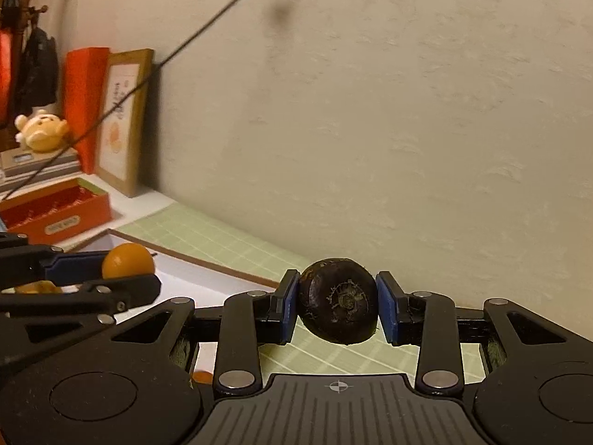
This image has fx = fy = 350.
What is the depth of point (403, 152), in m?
0.483
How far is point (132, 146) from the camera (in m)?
0.707
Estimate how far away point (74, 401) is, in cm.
3.9
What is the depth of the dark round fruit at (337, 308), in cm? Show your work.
Real span ≈ 3.3 cm
Opposite edges: (337, 258), (337, 343)
Apparent span = 343 − 258 = 85 px
Distance = focal length × real span / apparent span = 350 × 3.3 / 85 = 13.6 cm
